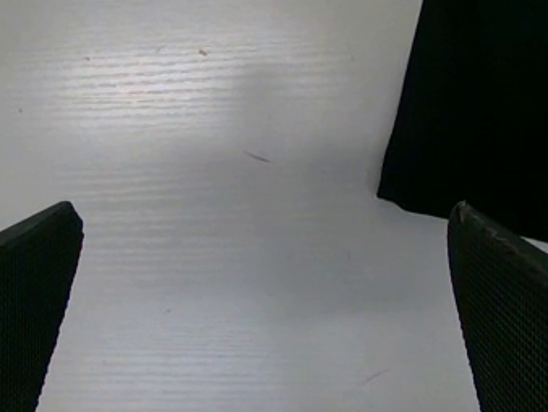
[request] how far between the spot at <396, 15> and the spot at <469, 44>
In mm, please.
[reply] 38 mm
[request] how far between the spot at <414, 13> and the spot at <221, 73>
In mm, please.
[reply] 99 mm
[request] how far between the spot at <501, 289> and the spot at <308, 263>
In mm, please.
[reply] 213 mm
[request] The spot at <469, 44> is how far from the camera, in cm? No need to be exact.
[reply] 30 cm
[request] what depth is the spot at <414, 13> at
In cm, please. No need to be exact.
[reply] 30 cm
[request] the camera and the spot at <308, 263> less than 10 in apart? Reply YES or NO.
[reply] NO
